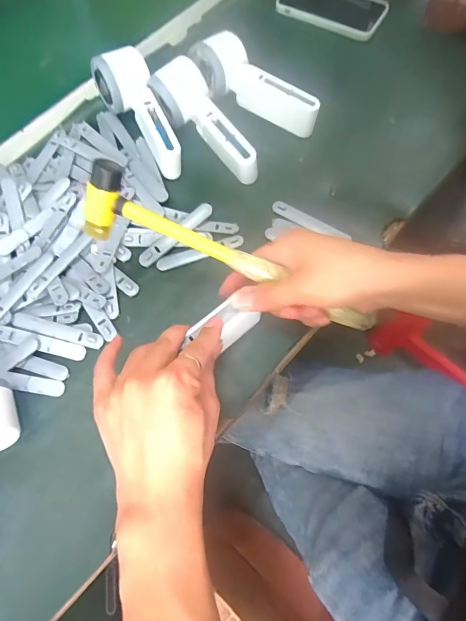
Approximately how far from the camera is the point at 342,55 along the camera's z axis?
0.549 metres

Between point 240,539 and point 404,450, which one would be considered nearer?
point 404,450

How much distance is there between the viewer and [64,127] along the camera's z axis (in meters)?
0.496

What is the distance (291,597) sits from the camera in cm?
69.5

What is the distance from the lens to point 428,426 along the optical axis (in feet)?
1.376

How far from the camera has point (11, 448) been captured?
34.7 centimetres

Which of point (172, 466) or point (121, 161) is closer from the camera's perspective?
point (172, 466)

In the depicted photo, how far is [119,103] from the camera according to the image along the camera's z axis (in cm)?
49.2

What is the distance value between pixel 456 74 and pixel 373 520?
574 mm

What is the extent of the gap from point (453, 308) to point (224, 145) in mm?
289

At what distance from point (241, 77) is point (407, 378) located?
0.413 meters

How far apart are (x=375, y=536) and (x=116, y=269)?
39.8 centimetres

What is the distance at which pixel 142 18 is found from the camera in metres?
0.884

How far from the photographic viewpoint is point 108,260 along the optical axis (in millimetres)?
413

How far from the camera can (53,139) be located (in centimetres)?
49.0

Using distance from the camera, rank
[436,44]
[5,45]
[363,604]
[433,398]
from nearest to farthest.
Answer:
[363,604], [433,398], [436,44], [5,45]

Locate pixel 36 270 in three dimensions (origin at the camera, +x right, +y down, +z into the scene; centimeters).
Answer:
(-20.1, -3.9, 40.7)

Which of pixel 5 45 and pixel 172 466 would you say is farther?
pixel 5 45

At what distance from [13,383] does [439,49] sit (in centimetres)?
67.5

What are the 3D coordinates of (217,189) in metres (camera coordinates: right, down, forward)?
(-0.019, -0.142, 0.473)

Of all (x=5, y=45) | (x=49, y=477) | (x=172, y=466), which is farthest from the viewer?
(x=5, y=45)

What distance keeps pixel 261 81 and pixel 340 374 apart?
0.358m

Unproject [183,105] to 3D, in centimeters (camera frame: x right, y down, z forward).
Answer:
(-5.8, -24.4, 48.4)
